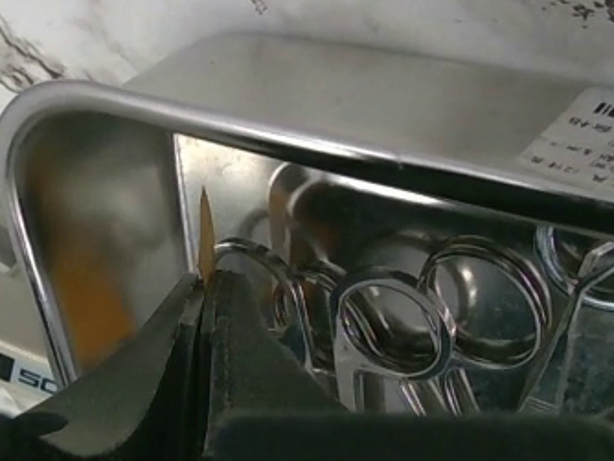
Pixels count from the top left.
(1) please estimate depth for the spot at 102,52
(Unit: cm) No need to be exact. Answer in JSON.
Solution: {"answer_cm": 16}
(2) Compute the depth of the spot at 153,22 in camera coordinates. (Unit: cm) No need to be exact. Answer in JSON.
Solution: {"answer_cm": 15}
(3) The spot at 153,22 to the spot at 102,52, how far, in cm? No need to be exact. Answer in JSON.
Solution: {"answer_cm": 2}
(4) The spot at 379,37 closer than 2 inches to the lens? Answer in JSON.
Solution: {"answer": false}
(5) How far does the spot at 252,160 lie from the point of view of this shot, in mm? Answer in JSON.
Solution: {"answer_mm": 156}
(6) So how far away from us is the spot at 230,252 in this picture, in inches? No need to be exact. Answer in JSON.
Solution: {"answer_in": 7}
